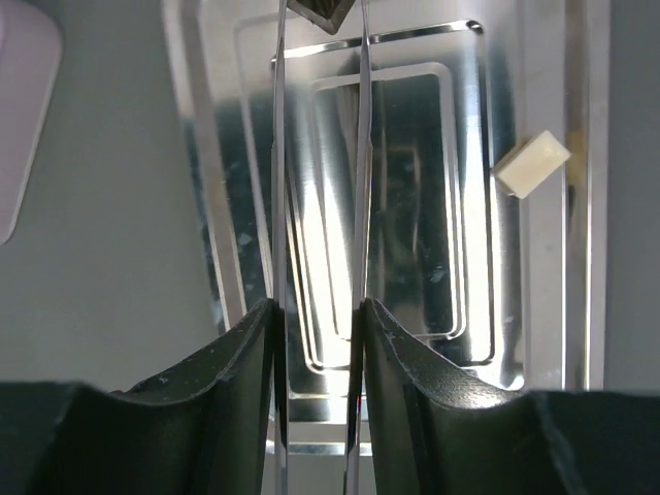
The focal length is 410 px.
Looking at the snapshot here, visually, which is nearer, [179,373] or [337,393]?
[179,373]

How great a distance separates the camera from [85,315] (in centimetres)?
32.0

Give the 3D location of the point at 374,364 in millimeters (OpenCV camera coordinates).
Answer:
(12, 30, 108)

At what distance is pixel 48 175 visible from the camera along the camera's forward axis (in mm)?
300

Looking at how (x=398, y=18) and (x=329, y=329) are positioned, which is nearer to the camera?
(x=398, y=18)

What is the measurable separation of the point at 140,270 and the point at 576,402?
1.039ft

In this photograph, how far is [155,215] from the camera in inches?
11.54

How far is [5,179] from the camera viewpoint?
0.288m

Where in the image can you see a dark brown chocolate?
(321, 11)

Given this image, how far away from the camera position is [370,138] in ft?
0.848

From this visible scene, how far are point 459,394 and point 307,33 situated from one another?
247 mm

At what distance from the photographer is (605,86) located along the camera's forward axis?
23.0 centimetres

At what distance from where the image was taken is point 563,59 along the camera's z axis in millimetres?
232

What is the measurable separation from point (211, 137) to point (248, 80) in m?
0.044

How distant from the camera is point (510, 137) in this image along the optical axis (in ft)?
0.808

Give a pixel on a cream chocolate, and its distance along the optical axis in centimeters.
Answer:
[531,166], 23.1 centimeters

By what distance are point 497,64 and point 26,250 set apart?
36.6 cm

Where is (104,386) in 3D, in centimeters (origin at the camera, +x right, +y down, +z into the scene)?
(-18.7, 11.2, 33.1)
